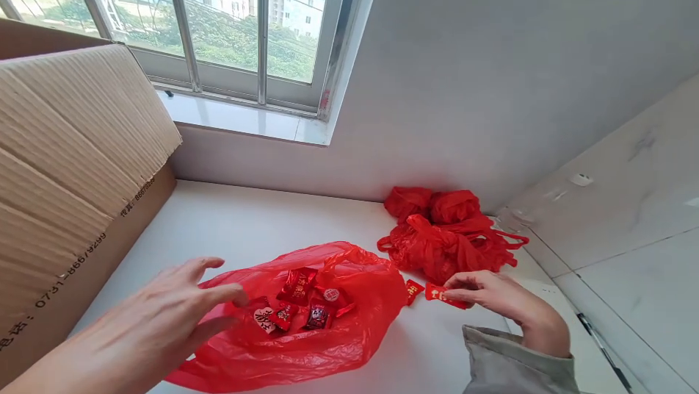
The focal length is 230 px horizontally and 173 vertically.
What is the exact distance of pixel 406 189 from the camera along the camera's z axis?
20.80 inches

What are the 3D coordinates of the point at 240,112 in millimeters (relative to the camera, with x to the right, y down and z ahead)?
(-240, -246, 524)

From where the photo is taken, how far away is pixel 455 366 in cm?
34.1

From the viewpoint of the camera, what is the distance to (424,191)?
0.537 metres

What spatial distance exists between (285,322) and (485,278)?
0.266 metres

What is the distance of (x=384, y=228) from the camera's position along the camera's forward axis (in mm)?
556

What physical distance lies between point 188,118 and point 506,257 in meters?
0.781

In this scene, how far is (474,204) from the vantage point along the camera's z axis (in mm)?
510

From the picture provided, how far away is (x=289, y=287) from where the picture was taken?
0.321 m

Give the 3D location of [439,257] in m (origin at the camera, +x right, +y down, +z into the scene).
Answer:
(0.154, 0.138, 0.394)

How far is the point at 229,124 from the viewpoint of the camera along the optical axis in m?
0.549

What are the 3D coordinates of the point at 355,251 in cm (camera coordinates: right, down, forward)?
(0.6, 7.6, 23.9)

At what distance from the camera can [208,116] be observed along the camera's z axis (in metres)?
0.534

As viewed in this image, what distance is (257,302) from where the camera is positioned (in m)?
0.297
